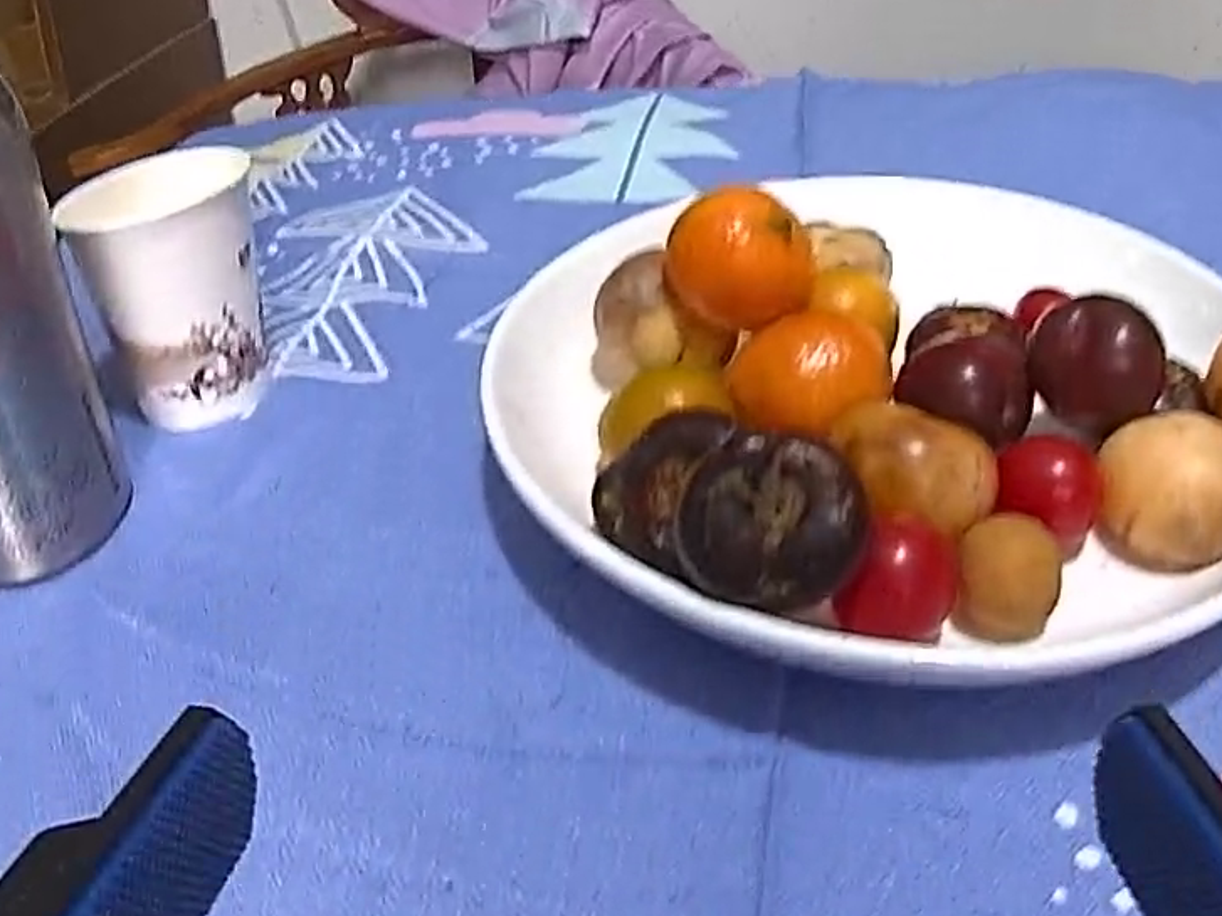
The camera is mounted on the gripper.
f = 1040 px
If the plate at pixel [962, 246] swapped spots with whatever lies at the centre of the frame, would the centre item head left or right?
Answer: right
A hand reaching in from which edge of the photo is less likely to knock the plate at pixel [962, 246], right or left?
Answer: left
